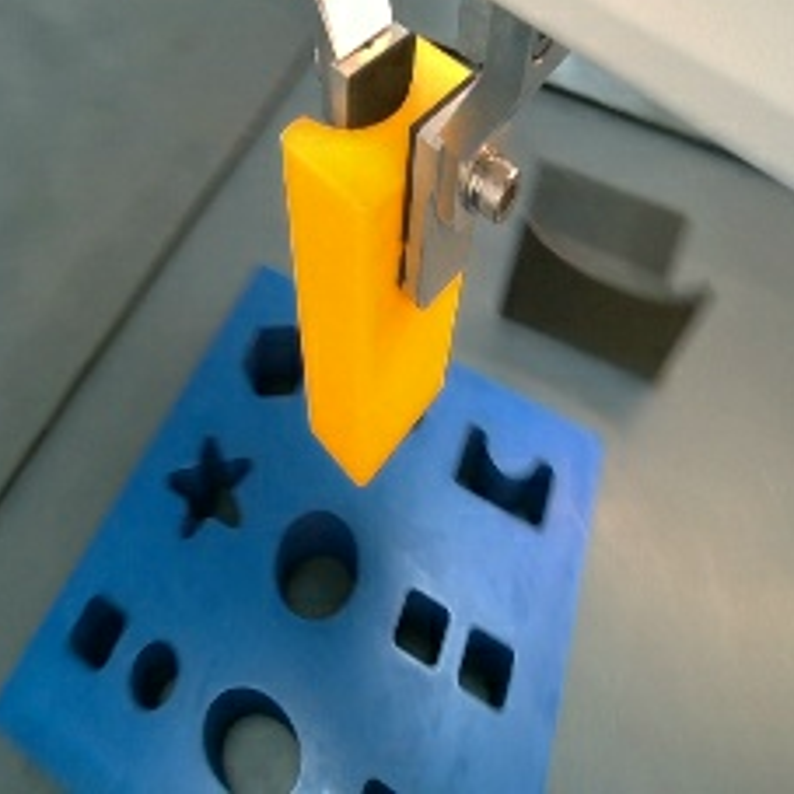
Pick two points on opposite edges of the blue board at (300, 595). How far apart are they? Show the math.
Real span ≈ 22.5 cm
Opposite edges: (119, 505), (554, 722)
Span in the image = √((554 − 119)² + (722 − 505)²) = 486 px
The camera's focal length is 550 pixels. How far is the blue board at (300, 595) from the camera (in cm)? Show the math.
Depth = focal length × real span ÷ span in the image = 550 × 22.5 ÷ 486 = 25.5 cm
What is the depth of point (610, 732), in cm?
28.6
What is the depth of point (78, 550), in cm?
32.2
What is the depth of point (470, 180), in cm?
11.9
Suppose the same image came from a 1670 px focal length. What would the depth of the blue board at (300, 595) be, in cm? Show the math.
Depth = focal length × real span ÷ span in the image = 1670 × 22.5 ÷ 486 = 77.3 cm
